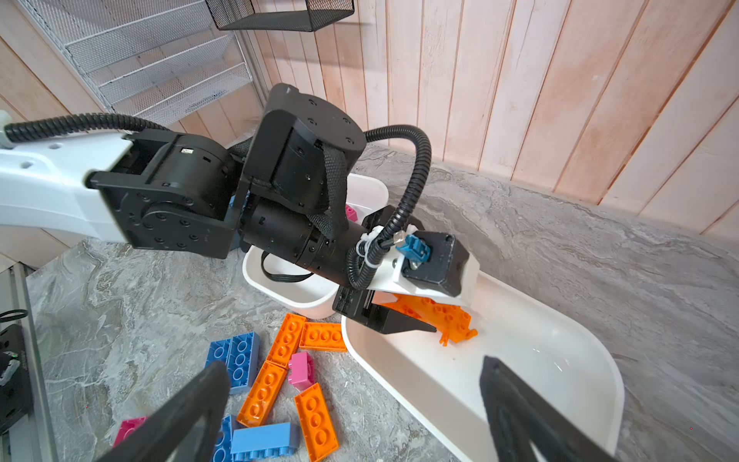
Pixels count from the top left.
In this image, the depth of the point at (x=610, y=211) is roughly 40.5 cm.
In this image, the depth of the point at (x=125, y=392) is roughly 35.7 cm.
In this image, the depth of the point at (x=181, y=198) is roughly 16.2 cm.
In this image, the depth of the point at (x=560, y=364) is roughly 28.0 cm.
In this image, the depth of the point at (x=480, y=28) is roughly 40.8 cm.
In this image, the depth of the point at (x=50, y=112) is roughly 55.4 cm.
